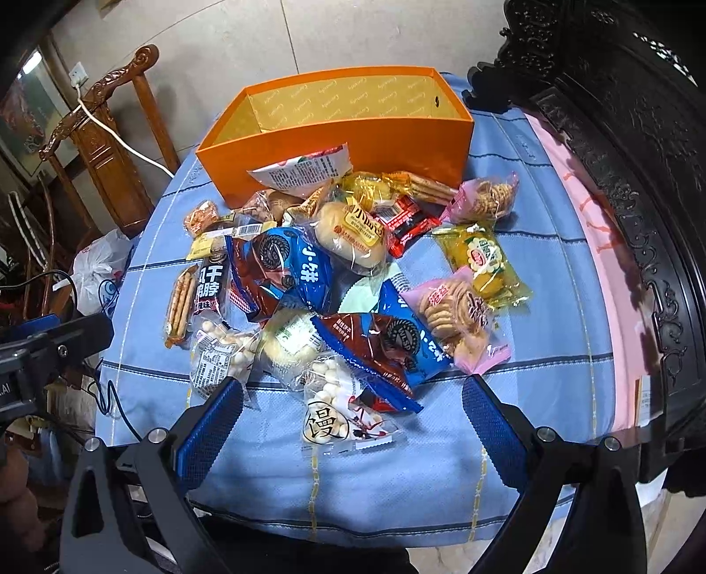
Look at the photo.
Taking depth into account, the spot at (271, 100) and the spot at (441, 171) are 321 mm apart.
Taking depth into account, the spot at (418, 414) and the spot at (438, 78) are 443 mm apart.
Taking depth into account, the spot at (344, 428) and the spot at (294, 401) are 72 mm apart.
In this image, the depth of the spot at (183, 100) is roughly 462 mm.
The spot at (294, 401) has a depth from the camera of 228 mm.
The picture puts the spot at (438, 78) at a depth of 293 mm.
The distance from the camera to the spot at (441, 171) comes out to 288 mm.
